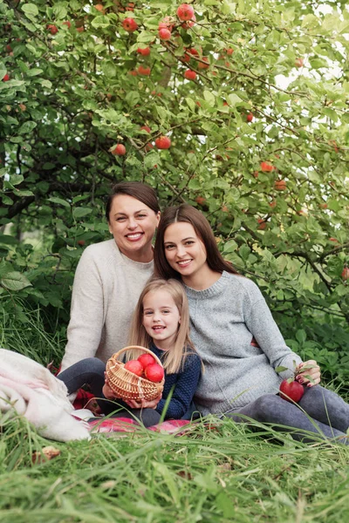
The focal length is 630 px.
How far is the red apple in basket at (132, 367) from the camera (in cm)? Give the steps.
Edges: (124, 367), (142, 367)
True span ≈ 6.9 cm
Span in pixels = 142 − 124 = 18 px
Depth = focal length × true span ÷ span in pixels = 630 × 6.9 ÷ 18 = 241.5 cm
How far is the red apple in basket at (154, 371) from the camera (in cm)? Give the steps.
Edges: (155, 362), (155, 383)
True span ≈ 7.6 cm
Span in pixels = 383 − 362 = 21 px
Depth = focal length × true span ÷ span in pixels = 630 × 7.6 ÷ 21 = 228.0 cm
